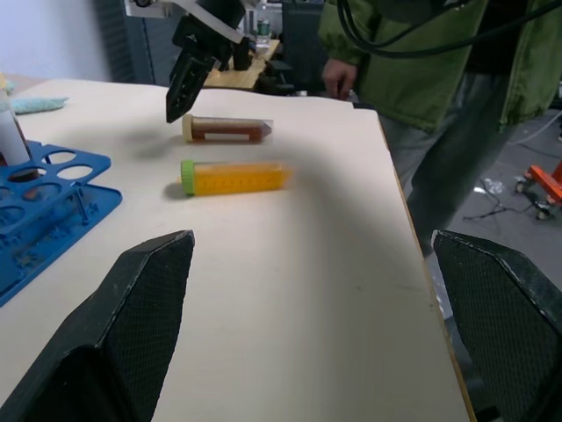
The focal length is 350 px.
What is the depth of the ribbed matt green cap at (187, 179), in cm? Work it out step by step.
Physical size ≈ 3.3 cm
Endpoints: (187, 160), (187, 194)
Size in the image = 194 - 160 = 34 px
Distance from the camera = focal length × physical size / size in the image = 350 × 3.3 / 34 = 34.0 cm
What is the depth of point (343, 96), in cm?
79.8
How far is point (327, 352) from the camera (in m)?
0.210
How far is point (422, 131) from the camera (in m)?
0.751
